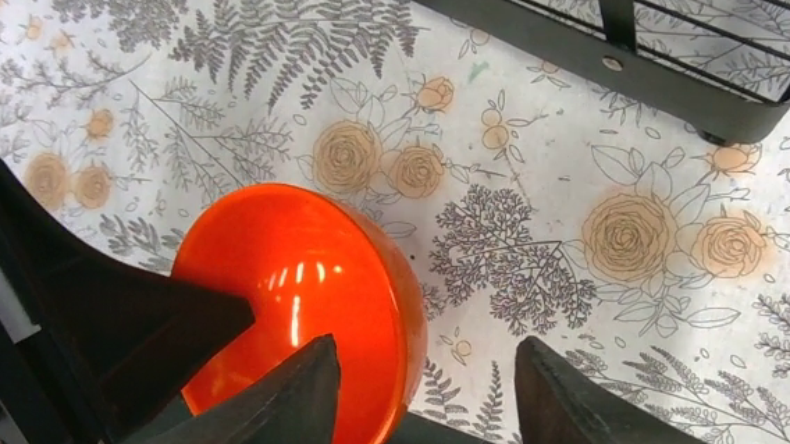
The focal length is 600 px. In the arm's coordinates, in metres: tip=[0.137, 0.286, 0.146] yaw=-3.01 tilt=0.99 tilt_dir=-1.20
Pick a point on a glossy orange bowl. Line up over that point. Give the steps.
Glossy orange bowl: at (281, 248)
Spot straight below the gripper: (533, 337)
Offset right in the image ≈ -0.090 m
Offset up in the image ≈ 0.038 m
Image right, in the arm's axes = (cos(yaw), sin(yaw)) = (cos(-3.01), sin(-3.01)) = (-0.991, -0.131)
Image up, in the arm's axes = (-sin(yaw), cos(yaw)) = (0.131, -0.991)
Move = offset right · image right + offset up · image up = -0.090 · (-0.991, -0.131) + 0.038 · (0.131, -0.991) = (0.094, -0.026) m
New position = tip + move = (0.137, 0.286) + (0.094, -0.026) = (0.231, 0.260) m
Length of the move = √(0.094² + (-0.026)²) = 0.098 m
Lined up already (within 0.02 m)? 0.098 ≥ 0.02, so no
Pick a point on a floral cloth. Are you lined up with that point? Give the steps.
Floral cloth: at (764, 283)
Spot straight below the gripper: (533, 337)
Offset right in the image ≈ 0.097 m
Offset up in the image ≈ 0.022 m
Image right, in the arm's axes = (cos(yaw), sin(yaw)) = (cos(-3.01), sin(-3.01)) = (-0.991, -0.131)
Image up, in the arm's axes = (-sin(yaw), cos(yaw)) = (0.131, -0.991)
Move = offset right · image right + offset up · image up = 0.097 · (-0.991, -0.131) + 0.022 · (0.131, -0.991) = (-0.093, -0.035) m
New position = tip + move = (0.137, 0.286) + (-0.093, -0.035) = (0.044, 0.251) m
Length of the move = √((-0.093)² + (-0.035)²) = 0.099 m
Lined up (within 0.02 m)? 0.099 ≥ 0.02, so no
